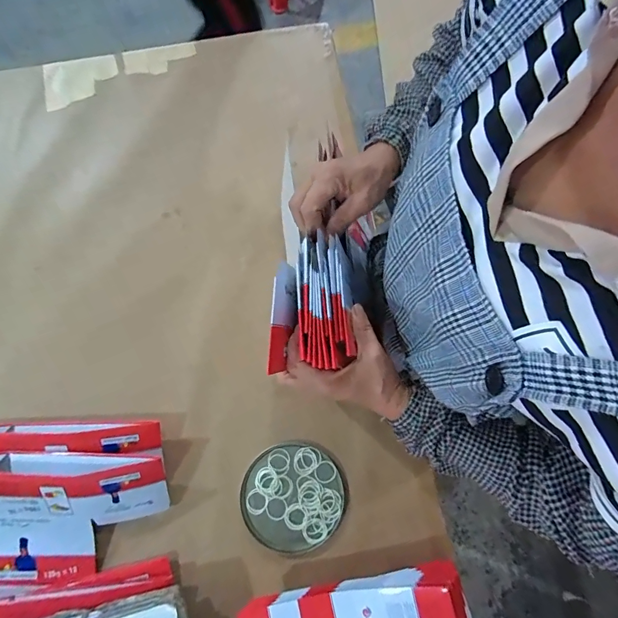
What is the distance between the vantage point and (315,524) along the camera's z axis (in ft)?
2.074

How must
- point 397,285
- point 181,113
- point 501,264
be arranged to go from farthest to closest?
point 181,113 → point 397,285 → point 501,264

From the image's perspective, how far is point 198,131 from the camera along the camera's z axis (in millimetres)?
769

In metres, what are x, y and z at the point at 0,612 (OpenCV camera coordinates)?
(-0.462, 0.455, 0.571)

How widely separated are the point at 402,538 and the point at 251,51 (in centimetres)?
97.2

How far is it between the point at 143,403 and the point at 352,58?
1.643 m

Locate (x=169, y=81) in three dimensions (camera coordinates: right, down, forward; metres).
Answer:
(-0.286, -0.465, 0.780)

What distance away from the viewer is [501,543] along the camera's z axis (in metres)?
1.347

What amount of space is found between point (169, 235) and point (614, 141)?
26.94 inches

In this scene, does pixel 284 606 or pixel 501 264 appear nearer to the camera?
pixel 501 264

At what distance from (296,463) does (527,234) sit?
551 millimetres

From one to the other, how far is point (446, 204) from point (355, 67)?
1643 mm

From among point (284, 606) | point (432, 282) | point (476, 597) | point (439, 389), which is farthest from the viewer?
point (476, 597)

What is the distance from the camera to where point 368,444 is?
2.194ft

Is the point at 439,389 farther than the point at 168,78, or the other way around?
the point at 168,78

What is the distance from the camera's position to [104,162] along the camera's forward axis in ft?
2.426

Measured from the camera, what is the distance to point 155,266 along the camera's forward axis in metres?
0.703

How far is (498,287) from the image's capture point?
0.776 ft

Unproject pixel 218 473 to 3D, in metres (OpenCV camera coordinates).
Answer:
(-0.152, 0.277, 0.641)

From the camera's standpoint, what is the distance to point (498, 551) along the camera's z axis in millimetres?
1335

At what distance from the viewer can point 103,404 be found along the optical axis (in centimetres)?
64.1

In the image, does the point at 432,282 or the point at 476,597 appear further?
the point at 476,597

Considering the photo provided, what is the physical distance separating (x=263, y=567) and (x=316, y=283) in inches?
20.19
